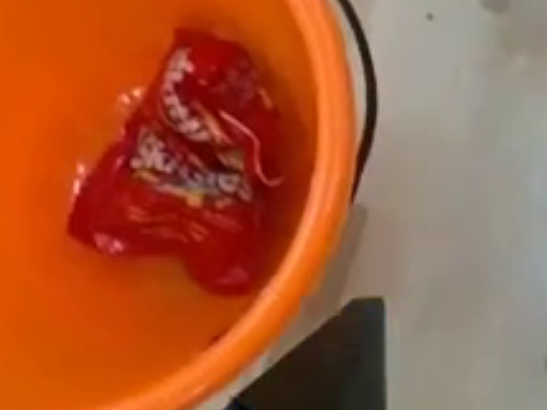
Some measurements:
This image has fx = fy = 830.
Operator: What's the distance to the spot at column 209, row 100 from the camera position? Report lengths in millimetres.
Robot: around 313 millimetres
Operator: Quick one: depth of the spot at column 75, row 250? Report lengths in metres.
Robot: around 0.344 metres
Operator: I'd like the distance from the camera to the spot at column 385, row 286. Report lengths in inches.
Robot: around 13.5 inches
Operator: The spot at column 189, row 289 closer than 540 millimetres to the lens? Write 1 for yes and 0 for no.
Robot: 1
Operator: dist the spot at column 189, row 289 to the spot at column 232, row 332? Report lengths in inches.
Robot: around 5.0 inches
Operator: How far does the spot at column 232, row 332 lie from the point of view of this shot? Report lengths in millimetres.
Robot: around 214 millimetres
